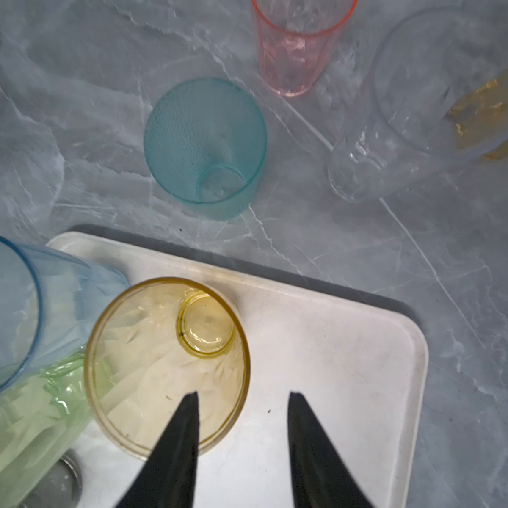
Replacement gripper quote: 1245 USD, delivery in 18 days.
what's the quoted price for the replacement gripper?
The replacement gripper is quoted at 1245 USD.
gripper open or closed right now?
open
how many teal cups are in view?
There is one teal cup.
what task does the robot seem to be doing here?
sorting or moving plastic cups
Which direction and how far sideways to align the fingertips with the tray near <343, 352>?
Looks like 10.0 cm to the right.
